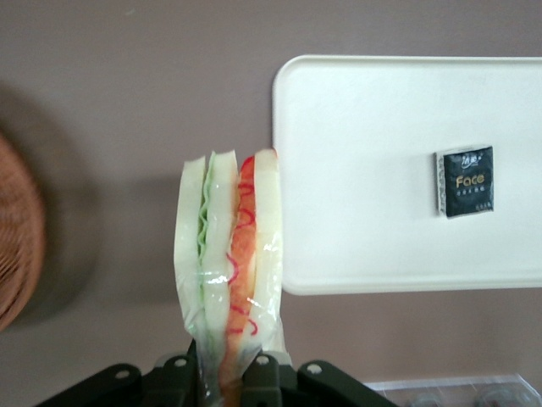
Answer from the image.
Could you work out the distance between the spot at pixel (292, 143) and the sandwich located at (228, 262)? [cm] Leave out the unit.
25.6

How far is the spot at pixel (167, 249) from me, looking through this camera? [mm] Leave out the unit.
387

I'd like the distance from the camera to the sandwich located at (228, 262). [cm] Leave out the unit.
12.8

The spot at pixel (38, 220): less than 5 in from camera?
No.

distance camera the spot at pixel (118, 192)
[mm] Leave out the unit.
367

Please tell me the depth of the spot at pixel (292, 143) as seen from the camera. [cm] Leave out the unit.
36.4

